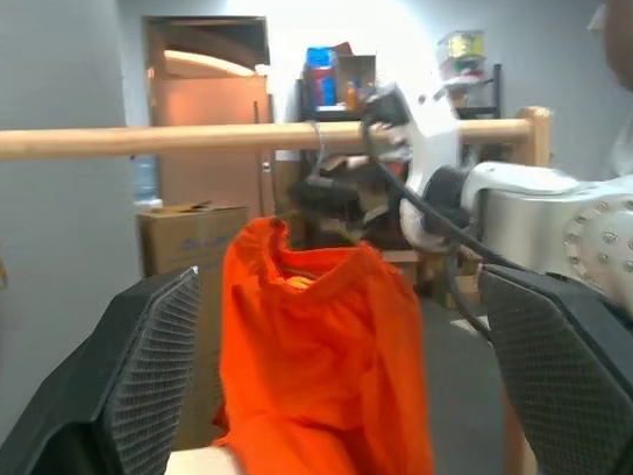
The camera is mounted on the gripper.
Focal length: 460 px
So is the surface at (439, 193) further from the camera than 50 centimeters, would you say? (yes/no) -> No.
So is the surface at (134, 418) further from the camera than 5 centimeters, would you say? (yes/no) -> Yes.
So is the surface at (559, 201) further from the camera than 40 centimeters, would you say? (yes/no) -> No.
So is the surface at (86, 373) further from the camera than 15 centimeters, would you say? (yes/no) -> No.
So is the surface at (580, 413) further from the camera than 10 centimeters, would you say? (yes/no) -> No.
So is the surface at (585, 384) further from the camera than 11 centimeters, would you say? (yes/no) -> No.
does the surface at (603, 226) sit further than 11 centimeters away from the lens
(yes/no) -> Yes.
